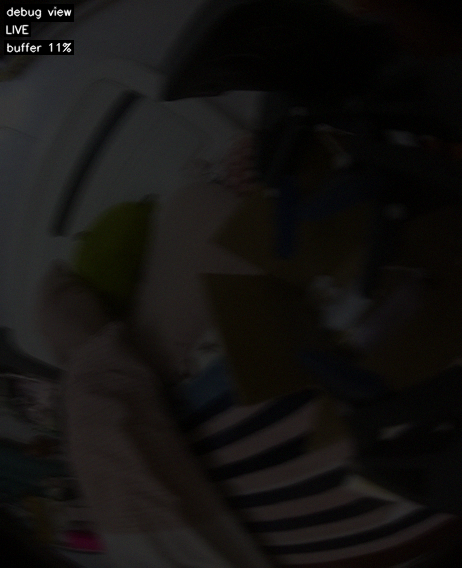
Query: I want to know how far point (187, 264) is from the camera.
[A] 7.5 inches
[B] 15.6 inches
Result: [B] 15.6 inches
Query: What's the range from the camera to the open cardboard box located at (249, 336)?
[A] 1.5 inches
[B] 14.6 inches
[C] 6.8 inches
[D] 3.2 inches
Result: [C] 6.8 inches
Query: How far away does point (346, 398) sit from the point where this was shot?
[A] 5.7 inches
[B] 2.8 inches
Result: [B] 2.8 inches
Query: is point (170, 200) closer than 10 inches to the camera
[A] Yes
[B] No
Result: [B] No
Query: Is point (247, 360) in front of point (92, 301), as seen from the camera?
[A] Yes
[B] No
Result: [A] Yes
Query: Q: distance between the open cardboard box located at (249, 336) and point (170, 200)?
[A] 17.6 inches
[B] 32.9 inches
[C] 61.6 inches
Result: [A] 17.6 inches
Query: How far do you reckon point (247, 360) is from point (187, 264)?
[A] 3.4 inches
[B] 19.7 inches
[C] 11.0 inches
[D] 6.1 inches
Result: [C] 11.0 inches
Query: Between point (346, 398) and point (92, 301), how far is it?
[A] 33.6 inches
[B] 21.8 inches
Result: [B] 21.8 inches
